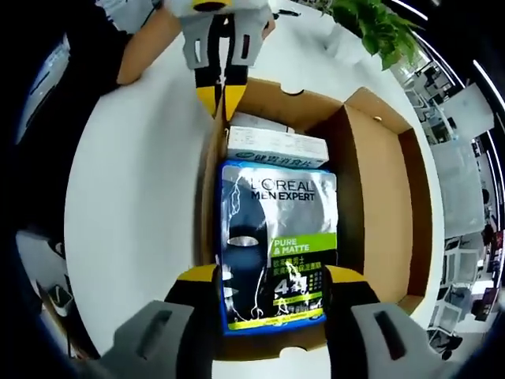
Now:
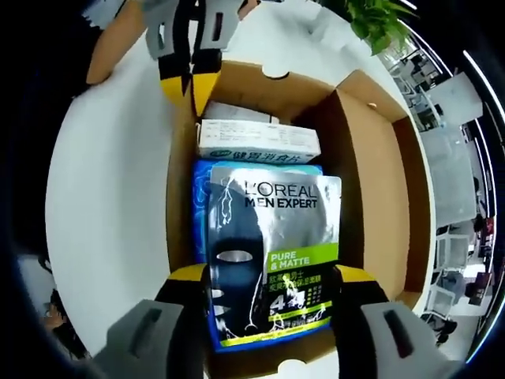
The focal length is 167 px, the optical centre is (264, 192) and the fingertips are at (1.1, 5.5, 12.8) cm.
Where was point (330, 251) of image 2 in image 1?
[328, 240]
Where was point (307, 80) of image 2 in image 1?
[319, 97]
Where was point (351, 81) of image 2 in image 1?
[357, 97]
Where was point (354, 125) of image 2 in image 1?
[358, 136]
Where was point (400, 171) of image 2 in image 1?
[404, 180]
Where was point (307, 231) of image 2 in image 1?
[306, 221]
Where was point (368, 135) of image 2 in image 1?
[373, 145]
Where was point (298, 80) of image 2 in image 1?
[311, 97]
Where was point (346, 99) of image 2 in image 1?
[352, 113]
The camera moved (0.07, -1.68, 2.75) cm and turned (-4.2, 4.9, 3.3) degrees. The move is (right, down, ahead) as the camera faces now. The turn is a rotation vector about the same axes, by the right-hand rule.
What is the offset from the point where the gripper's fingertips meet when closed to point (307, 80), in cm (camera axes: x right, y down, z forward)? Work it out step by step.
Match in image 1: (319, 97)
Lens distortion: too large to triangulate
Depth by eye ≈ 14.8 cm
Right of the camera ≈ 4.7 cm
Down from the camera ≈ -12.2 cm
Offset = (right, down, depth) − fingertips = (4.7, -12.2, 14.8) − (1.1, 5.5, 12.8) = (3.6, -17.7, 2.0) cm
Between the fingers? no
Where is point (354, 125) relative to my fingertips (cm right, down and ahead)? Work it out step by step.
Match in image 1: (358, 136)
Lens distortion: too large to triangulate
Depth by eye ≈ 15.5 cm
Right of the camera ≈ 10.1 cm
Down from the camera ≈ -7.4 cm
Offset = (right, down, depth) − fingertips = (10.1, -7.4, 15.5) − (1.1, 5.5, 12.8) = (9.0, -12.9, 2.7) cm
Between the fingers? no
